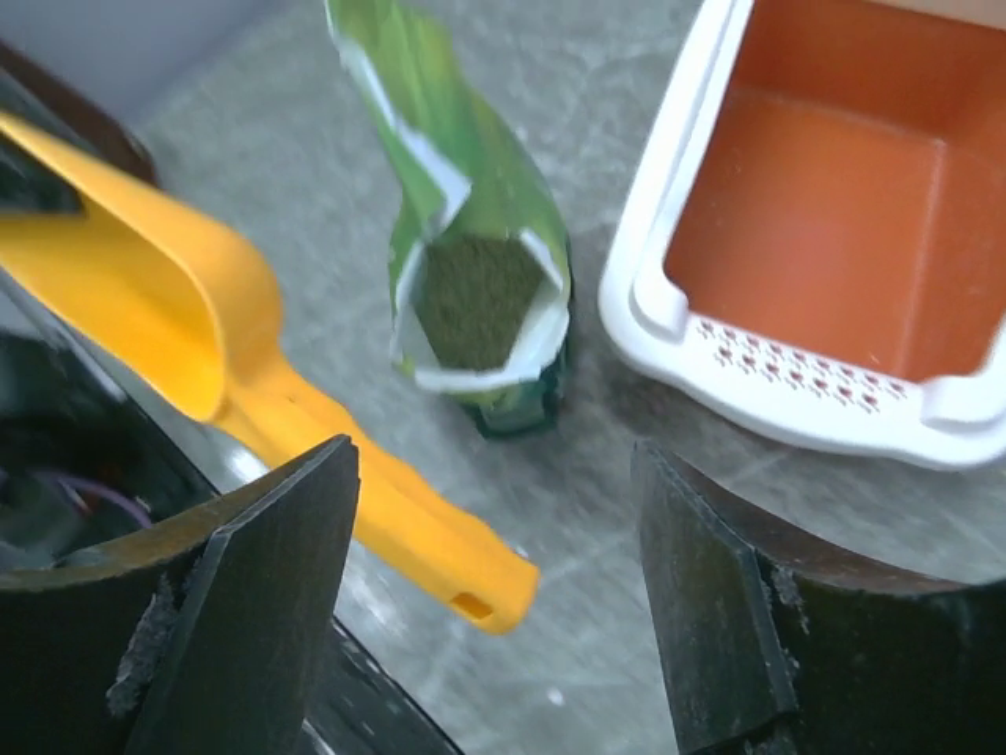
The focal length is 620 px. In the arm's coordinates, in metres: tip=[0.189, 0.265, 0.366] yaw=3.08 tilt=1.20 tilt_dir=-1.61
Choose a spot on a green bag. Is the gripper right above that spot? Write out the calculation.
Green bag: at (508, 373)
Spot straight below the gripper: (541, 544)
Gap right in the picture: about -0.008 m
Gap up in the picture: about 0.068 m
Picture right, in the arm's axes = (cos(yaw), sin(yaw)) = (cos(3.08), sin(3.08)) = (-0.998, 0.062)
Picture up, in the arm's axes = (-sin(yaw), cos(yaw)) = (-0.062, -0.998)
Move = gap right * picture right + gap up * picture up = -0.008 * (-0.998, 0.062) + 0.068 * (-0.062, -0.998) = (0.004, -0.068) m
Goal = tip + move = (0.189, 0.265) + (0.004, -0.068) = (0.193, 0.197) m
Length of the move = sqrt(0.004^2 + (-0.068)^2) = 0.068 m
Lined up (within 0.02 m)? 0.068 >= 0.02, so no
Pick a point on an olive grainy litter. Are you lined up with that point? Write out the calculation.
Olive grainy litter: at (480, 283)
Spot straight below the gripper: (541, 544)
Gap right in the picture: about -0.040 m
Gap up in the picture: about 0.183 m
Picture right, in the arm's axes = (cos(yaw), sin(yaw)) = (cos(3.08), sin(3.08)) = (-0.998, 0.062)
Picture up, in the arm's axes = (-sin(yaw), cos(yaw)) = (-0.062, -0.998)
Move = gap right * picture right + gap up * picture up = -0.040 * (-0.998, 0.062) + 0.183 * (-0.062, -0.998) = (0.029, -0.185) m
Goal = tip + move = (0.189, 0.265) + (0.029, -0.185) = (0.218, 0.080) m
Length of the move = sqrt(0.029^2 + (-0.185)^2) = 0.187 m
Lined up (within 0.02 m)? 0.187 >= 0.02, so no
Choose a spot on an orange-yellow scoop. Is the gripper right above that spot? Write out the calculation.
Orange-yellow scoop: at (145, 274)
Spot straight below the gripper: (541, 544)
Gap right in the picture: about -0.118 m
Gap up in the picture: about 0.066 m
Picture right, in the arm's axes = (cos(yaw), sin(yaw)) = (cos(3.08), sin(3.08)) = (-0.998, 0.062)
Picture up, in the arm's axes = (-sin(yaw), cos(yaw)) = (-0.062, -0.998)
Move = gap right * picture right + gap up * picture up = -0.118 * (-0.998, 0.062) + 0.066 * (-0.062, -0.998) = (0.114, -0.073) m
Goal = tip + move = (0.189, 0.265) + (0.114, -0.073) = (0.303, 0.192) m
Length of the move = sqrt(0.114^2 + (-0.073)^2) = 0.135 m
Lined up (within 0.02 m)? 0.135 >= 0.02, so no
